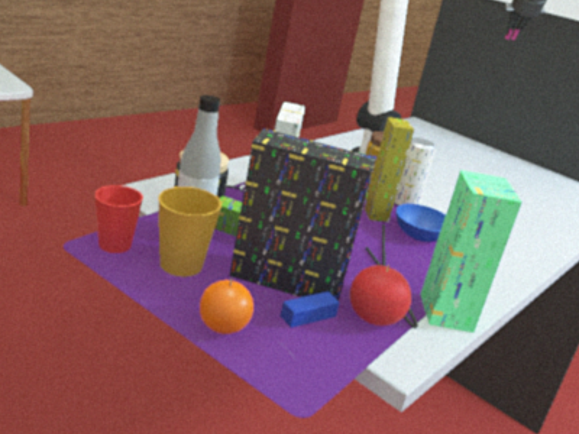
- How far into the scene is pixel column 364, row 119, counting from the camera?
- Roughly 1366 mm.
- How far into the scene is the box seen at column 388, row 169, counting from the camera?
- Roughly 1145 mm.
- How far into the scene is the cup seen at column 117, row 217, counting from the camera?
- Roughly 897 mm.
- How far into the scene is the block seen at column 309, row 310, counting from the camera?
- Roughly 857 mm.
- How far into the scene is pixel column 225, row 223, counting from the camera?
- Roughly 1039 mm.
